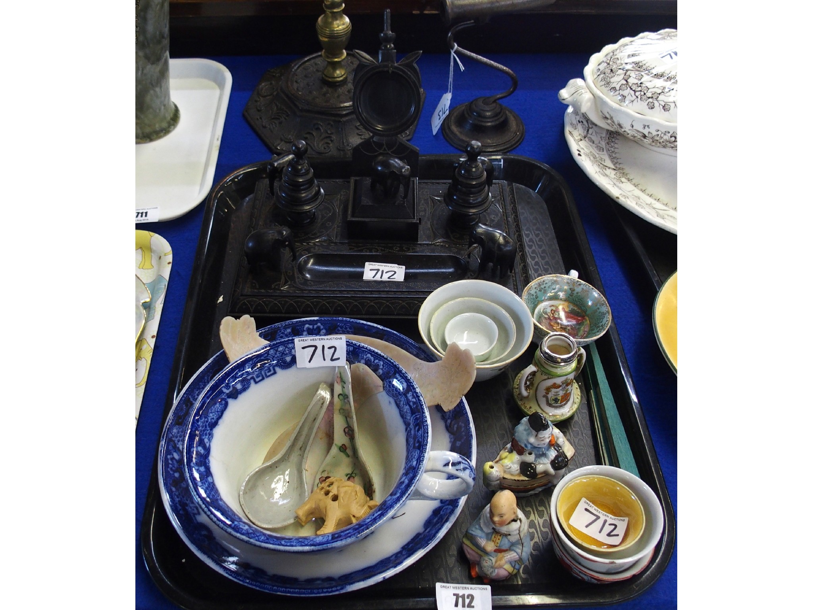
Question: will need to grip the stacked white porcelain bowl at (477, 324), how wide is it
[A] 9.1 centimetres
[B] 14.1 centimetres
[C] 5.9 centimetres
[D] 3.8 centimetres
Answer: [A]

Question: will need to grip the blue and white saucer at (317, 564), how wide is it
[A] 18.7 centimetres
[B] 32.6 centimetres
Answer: [A]

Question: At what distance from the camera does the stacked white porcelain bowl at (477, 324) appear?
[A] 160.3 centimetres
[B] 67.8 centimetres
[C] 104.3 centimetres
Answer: [B]

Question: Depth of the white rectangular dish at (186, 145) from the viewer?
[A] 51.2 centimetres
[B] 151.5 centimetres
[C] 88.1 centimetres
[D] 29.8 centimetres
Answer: [C]

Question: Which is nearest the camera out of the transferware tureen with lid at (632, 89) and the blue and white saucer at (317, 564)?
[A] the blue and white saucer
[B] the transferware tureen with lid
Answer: [A]

